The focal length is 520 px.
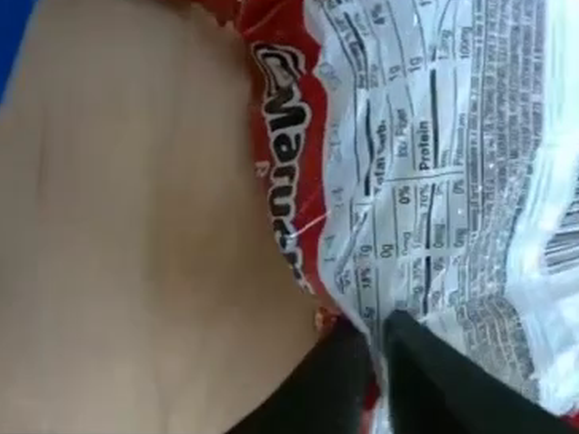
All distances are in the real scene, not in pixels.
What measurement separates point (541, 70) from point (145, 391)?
11.3 centimetres

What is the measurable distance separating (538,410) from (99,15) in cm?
10.3

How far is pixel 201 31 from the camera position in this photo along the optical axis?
0.371 feet

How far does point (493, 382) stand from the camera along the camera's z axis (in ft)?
0.230

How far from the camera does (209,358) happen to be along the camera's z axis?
0.405 ft

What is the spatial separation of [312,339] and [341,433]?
76mm

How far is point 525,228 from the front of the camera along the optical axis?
11.5 cm

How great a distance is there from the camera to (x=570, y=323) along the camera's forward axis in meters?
0.122

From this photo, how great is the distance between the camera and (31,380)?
0.108m

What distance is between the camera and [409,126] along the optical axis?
10.3 centimetres

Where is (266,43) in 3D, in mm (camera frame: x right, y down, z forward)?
(-4, -35, 106)

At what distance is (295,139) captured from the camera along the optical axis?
0.104 m

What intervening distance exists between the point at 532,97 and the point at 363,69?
0.039 meters

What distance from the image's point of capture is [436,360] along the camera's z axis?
3.11 inches

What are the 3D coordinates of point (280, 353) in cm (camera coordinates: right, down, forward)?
(-0.2, 3.5, 13.1)

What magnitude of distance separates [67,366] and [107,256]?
0.025 m

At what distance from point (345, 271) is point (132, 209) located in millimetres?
47

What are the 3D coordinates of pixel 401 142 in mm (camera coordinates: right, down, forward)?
(23, -15, 103)
